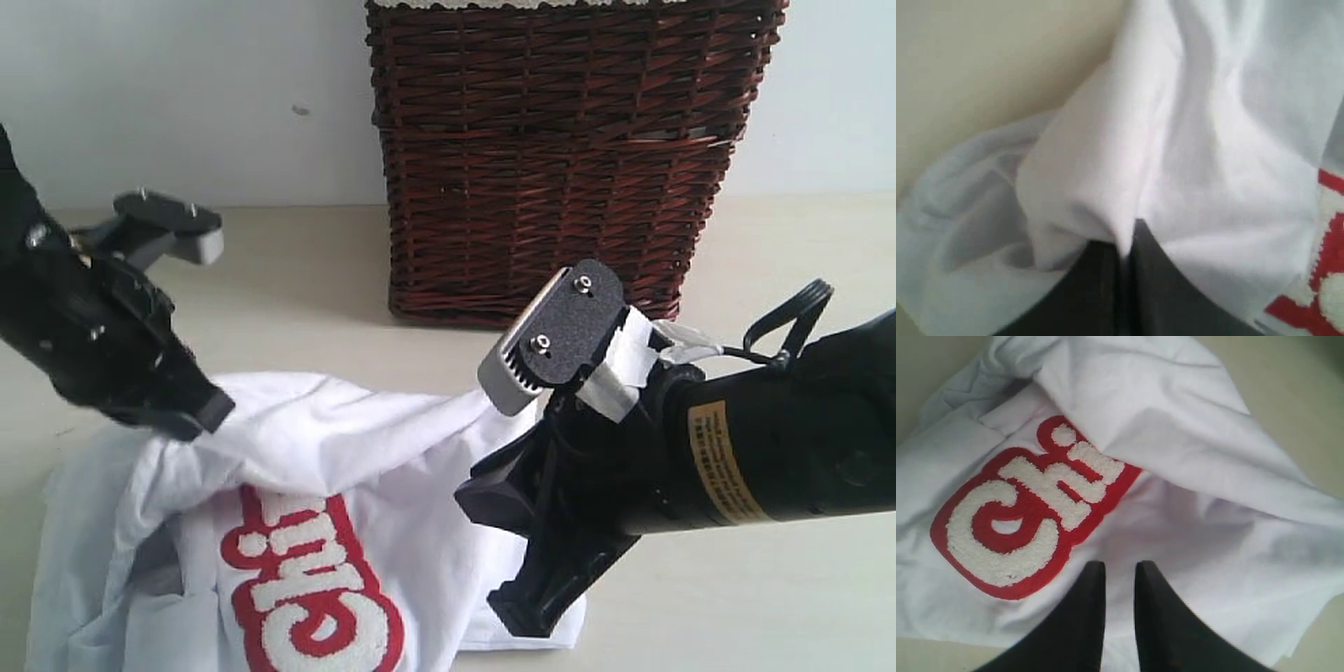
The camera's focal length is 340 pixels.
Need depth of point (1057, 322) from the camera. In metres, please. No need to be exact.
Somewhere near 0.06 meters.

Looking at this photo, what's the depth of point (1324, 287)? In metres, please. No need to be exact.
Maybe 0.19 meters.

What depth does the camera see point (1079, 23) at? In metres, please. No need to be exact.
I'd estimate 0.22 meters.

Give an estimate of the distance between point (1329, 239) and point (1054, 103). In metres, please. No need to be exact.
Somewhere around 0.18 meters.

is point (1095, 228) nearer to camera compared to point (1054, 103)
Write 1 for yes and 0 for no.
1

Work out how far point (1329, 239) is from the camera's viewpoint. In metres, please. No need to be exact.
Point (1329, 239) sits about 0.19 meters away.

